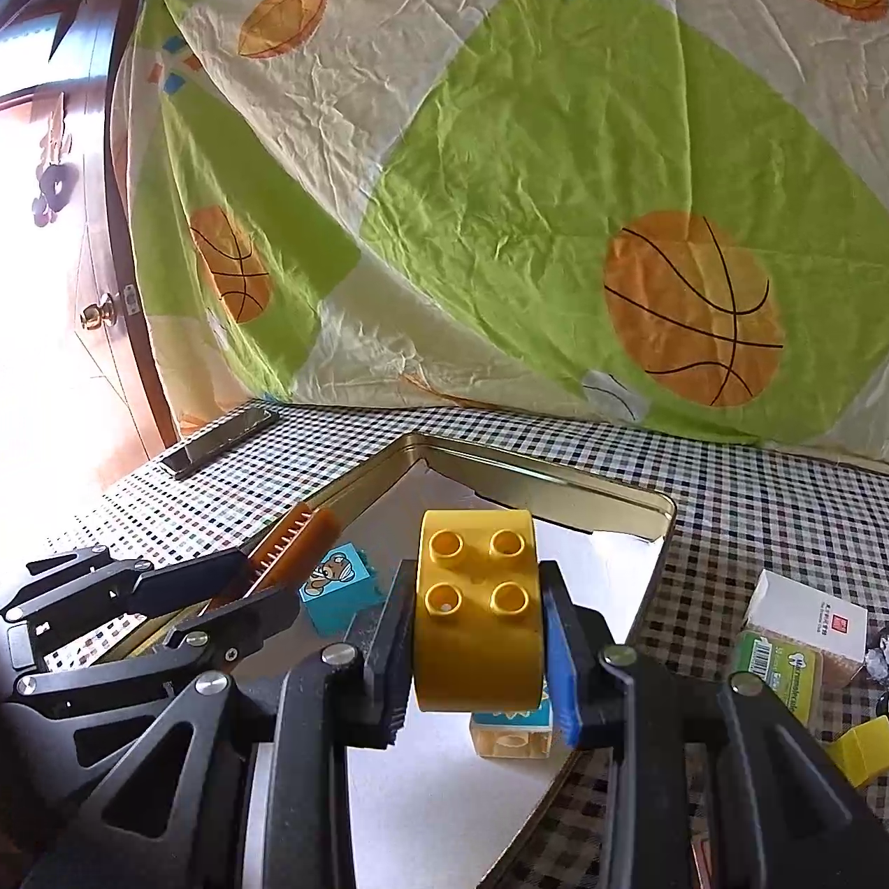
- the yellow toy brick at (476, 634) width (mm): 30
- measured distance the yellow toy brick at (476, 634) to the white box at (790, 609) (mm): 186
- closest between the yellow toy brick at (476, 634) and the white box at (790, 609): yellow toy brick
